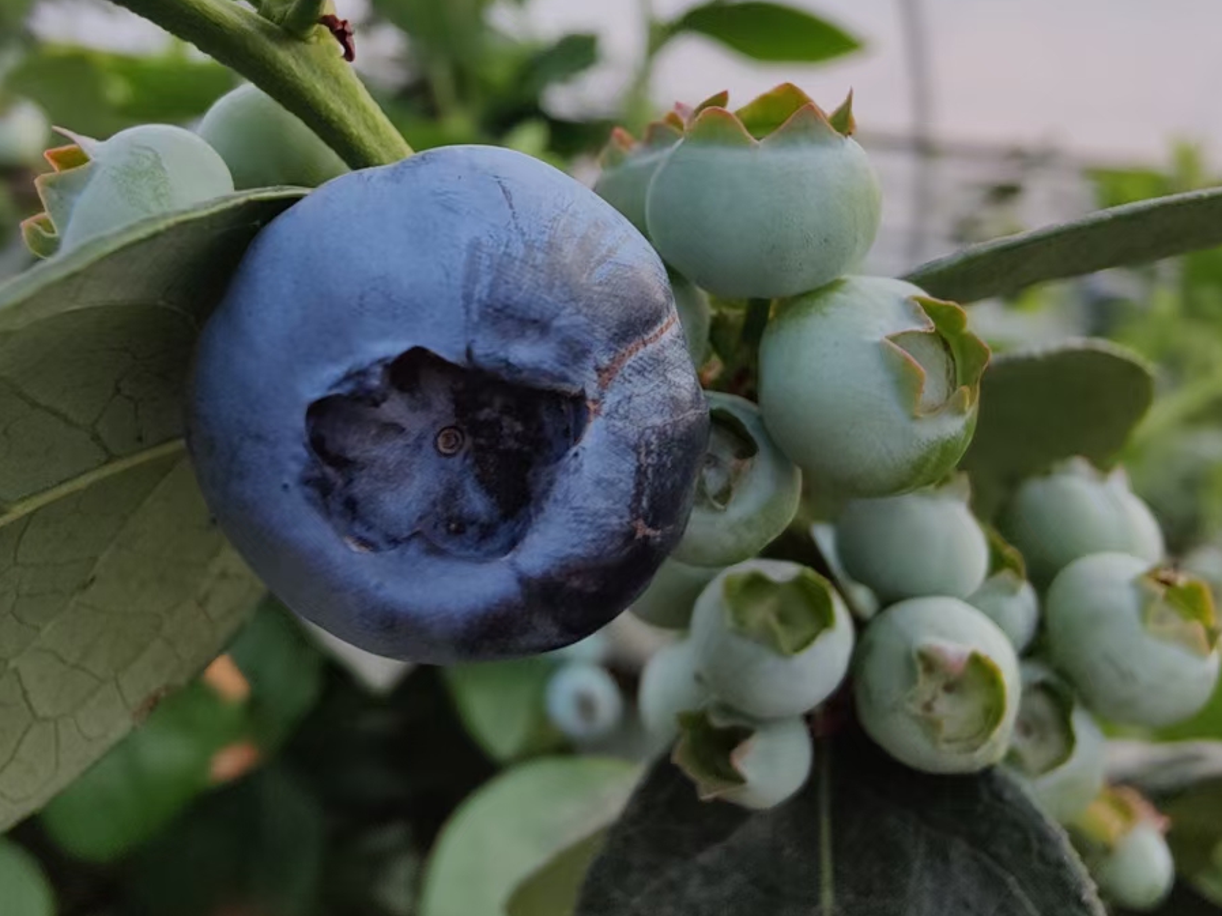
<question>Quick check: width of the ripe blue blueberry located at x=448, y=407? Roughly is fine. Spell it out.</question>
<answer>Two centimetres.</answer>
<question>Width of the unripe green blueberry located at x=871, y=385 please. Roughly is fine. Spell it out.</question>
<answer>One centimetre.</answer>
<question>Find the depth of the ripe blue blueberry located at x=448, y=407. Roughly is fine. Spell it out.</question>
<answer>Nine centimetres.</answer>
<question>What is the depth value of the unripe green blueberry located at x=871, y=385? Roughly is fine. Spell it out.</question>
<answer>Ten centimetres.</answer>
